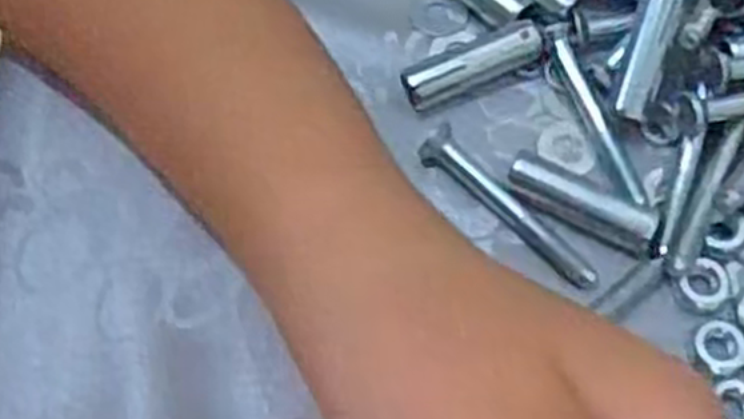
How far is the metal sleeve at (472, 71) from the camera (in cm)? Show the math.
Opposite edges: (405, 94), (543, 39)
Actual size ~ 4.1 cm
Apparent size = sqrt((543 - 405)**2 + (94 - 39)**2) = 149 px
Focal length ~ 1060 px
Distance = focal length * actual size / apparent size = 1060 * 4.1 / 149 = 29.2 cm
